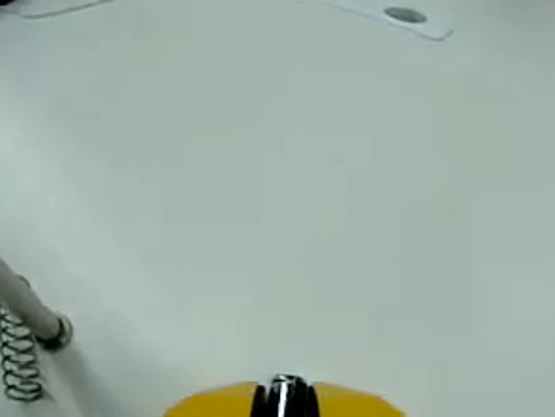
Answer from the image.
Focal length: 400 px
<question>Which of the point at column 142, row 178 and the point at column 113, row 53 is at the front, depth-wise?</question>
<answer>the point at column 142, row 178</answer>
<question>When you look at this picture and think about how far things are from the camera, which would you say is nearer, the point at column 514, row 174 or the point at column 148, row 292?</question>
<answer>the point at column 148, row 292</answer>
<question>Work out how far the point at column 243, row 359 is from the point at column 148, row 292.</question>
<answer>4.7 cm</answer>
